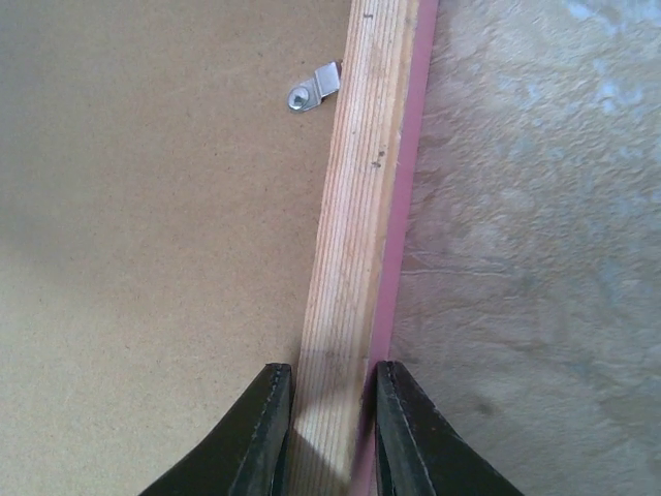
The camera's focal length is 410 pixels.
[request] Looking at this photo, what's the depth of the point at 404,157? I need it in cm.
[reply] ~9.0 centimetres
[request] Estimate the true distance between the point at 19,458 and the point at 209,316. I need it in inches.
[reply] ~3.9 inches
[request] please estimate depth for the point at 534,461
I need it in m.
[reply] ~0.087 metres
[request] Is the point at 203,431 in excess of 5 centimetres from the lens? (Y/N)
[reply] Y
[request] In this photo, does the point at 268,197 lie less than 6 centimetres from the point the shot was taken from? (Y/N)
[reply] N
